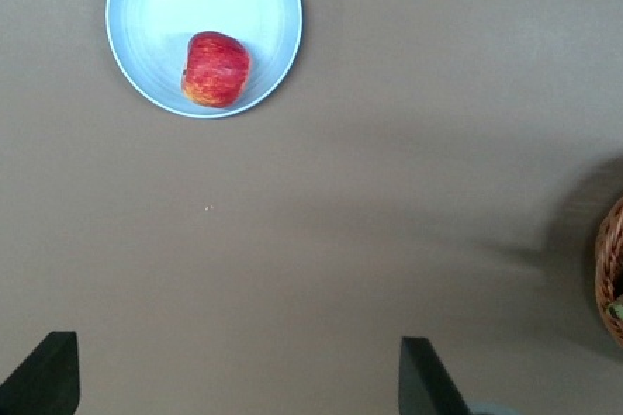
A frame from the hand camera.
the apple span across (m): 0.06
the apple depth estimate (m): 0.51
